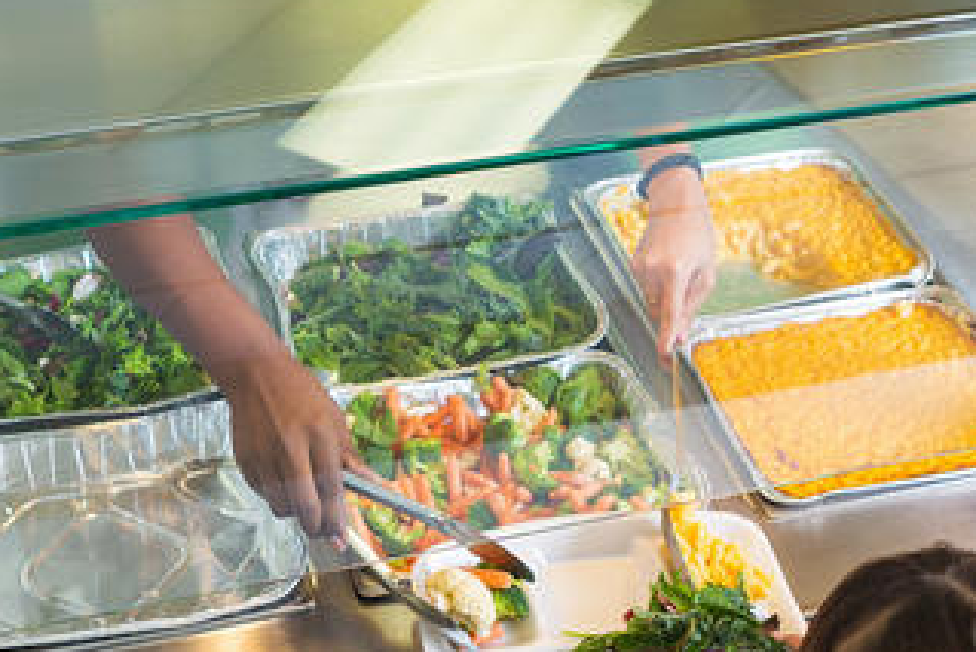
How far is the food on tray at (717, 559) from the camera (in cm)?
185.9
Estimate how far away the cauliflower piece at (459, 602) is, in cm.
176.4
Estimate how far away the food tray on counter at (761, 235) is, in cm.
174.6
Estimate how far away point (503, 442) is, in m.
1.702
